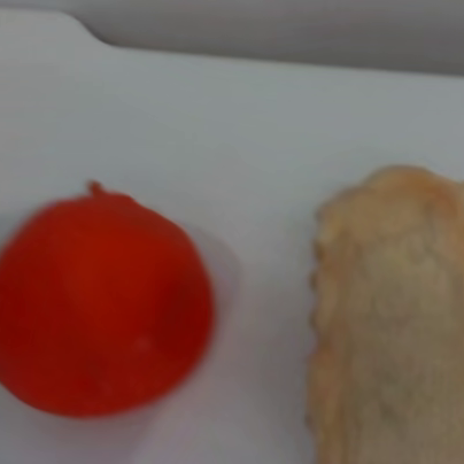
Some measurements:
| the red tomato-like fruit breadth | 85 millimetres. |
